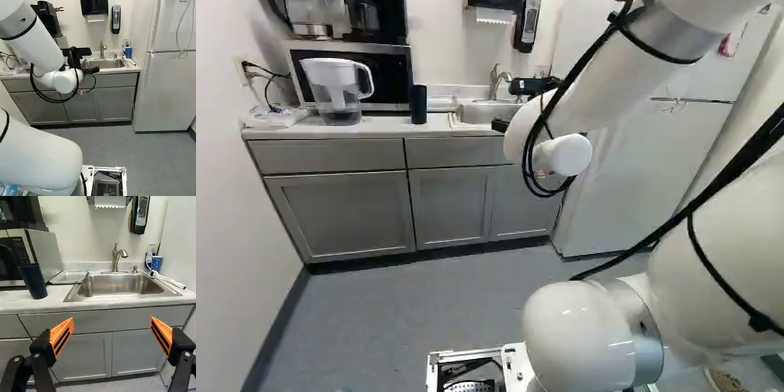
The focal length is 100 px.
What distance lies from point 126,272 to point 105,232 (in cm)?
39.5

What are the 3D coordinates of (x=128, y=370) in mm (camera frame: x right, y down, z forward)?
(267, 673, 787)

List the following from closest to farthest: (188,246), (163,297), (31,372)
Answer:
(31,372) → (163,297) → (188,246)

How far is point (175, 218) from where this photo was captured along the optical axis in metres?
0.634

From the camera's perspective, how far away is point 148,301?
0.465 meters

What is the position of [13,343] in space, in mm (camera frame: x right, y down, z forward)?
(-471, 281, 591)

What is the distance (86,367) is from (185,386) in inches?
33.00

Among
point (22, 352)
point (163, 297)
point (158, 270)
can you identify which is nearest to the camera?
point (163, 297)

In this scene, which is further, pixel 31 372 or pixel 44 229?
pixel 44 229

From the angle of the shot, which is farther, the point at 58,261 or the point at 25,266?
the point at 58,261

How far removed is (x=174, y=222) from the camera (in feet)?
2.136

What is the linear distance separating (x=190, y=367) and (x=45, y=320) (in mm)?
568

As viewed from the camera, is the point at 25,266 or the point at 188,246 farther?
the point at 188,246

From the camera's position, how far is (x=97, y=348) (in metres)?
0.620

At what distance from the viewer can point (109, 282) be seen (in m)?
0.912

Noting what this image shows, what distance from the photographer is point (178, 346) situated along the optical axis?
0.313ft

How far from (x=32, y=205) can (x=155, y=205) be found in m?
0.885

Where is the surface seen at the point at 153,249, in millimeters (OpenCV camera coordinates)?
(527, -425, 873)

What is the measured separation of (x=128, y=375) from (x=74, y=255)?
1.257 metres

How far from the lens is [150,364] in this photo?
74.8 cm

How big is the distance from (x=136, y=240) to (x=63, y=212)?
25.61 inches

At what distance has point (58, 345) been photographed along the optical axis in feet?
0.447

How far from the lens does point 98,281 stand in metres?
0.912
